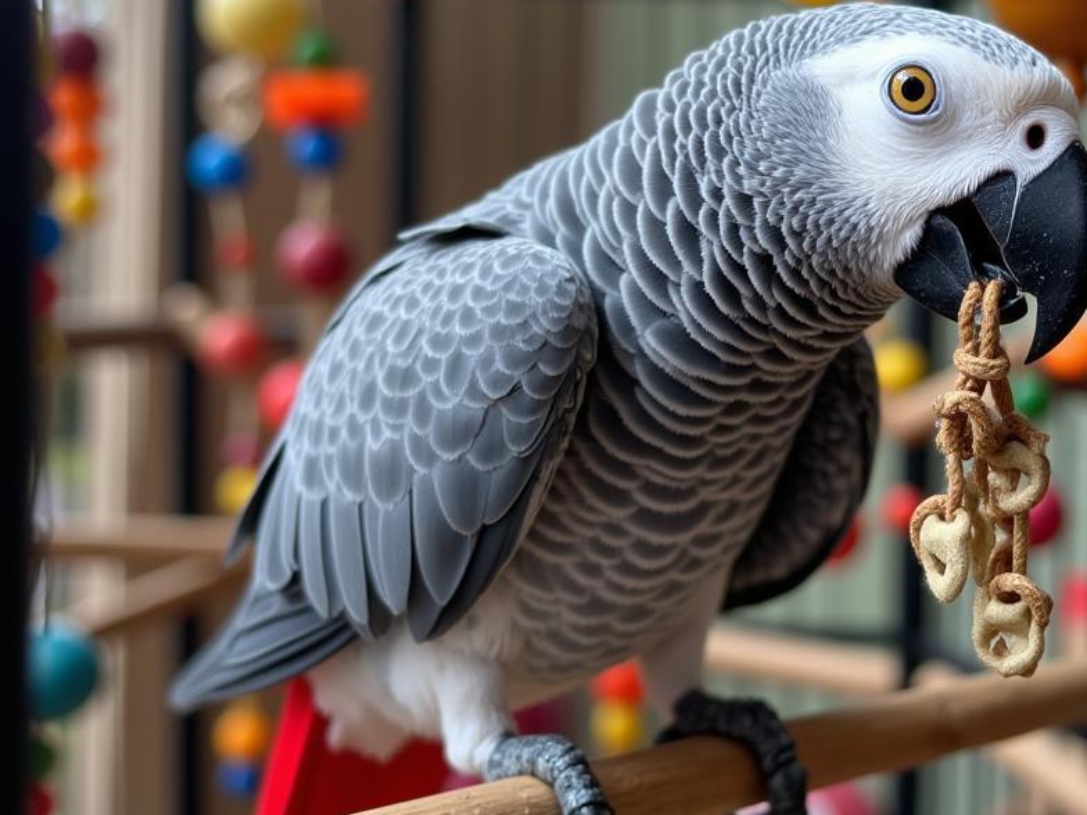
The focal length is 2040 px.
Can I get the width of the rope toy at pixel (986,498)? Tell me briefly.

The rope toy at pixel (986,498) is approximately 2.8 cm in width.

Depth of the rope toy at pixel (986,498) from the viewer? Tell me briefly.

The camera sees the rope toy at pixel (986,498) at a depth of 44.8 cm.

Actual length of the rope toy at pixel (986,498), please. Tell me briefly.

In real life, the rope toy at pixel (986,498) is about 8.5 cm long.

